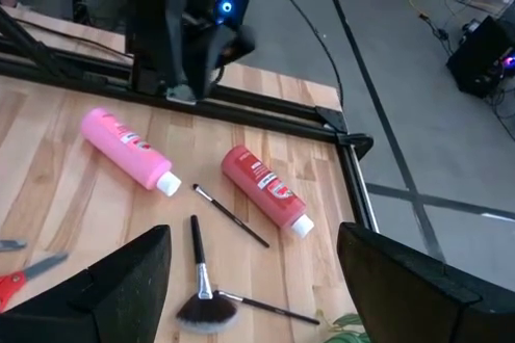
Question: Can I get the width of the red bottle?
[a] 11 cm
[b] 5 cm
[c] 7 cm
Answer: b

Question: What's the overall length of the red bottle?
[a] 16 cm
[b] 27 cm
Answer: a

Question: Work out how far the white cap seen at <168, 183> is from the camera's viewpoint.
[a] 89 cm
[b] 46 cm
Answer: b

